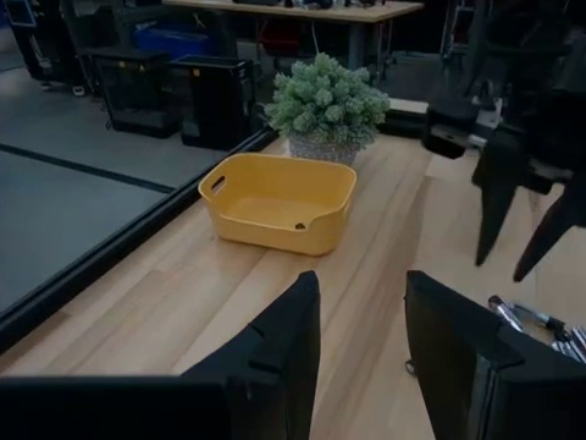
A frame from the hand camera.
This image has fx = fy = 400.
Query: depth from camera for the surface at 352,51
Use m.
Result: The depth is 2.727 m.
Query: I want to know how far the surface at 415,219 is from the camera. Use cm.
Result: Roughly 44.9 cm from the viewpoint.
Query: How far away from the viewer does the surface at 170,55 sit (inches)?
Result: It's roughly 104.0 in from the lens.
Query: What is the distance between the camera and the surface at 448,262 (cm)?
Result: It's 38.6 cm away.
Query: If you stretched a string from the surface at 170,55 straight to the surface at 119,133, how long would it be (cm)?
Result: I get 68.3 cm.
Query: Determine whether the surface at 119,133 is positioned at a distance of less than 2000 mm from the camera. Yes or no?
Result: No.
